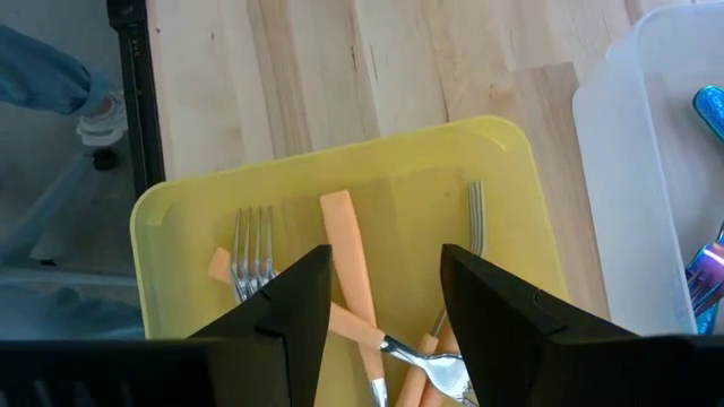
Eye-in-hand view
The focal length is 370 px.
### Estimate how far from the lens point (x=218, y=133) is. In meters, please. Roughly is fine.
0.24 m

### Estimate how far from the lens the orange-handled forks seen at (x=346, y=260) is. In meters, please. Roughly is fine.
0.21 m

### Estimate how far from the lens the yellow tray seen at (x=515, y=193) is. In meters, please. Roughly is fine.
0.20 m

### Estimate how far from the lens point (x=203, y=166) is. In meters, please. Roughly is fine.
0.23 m

### Estimate how far from the lens point (x=272, y=110) is. In meters, please. Roughly is fine.
0.24 m

